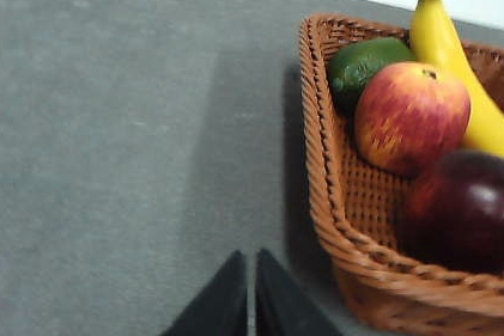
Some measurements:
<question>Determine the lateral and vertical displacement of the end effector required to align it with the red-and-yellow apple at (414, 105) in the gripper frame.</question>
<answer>right by 0.097m, down by 0.027m</answer>
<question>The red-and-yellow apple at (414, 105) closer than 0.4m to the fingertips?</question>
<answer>yes</answer>
